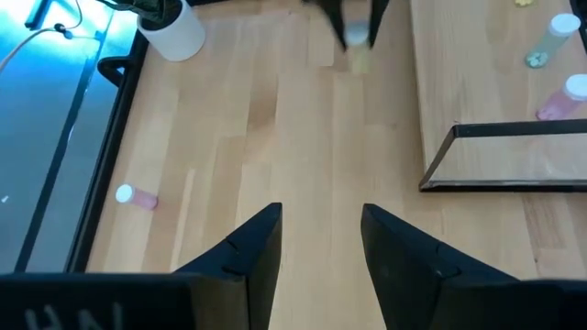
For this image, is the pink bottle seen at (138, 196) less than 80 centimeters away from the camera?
Yes
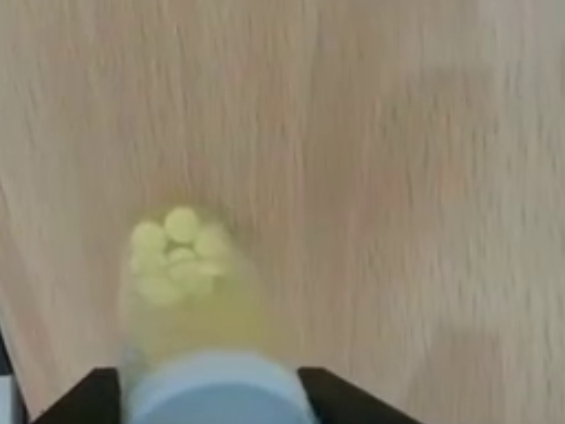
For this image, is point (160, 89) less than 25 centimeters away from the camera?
Yes
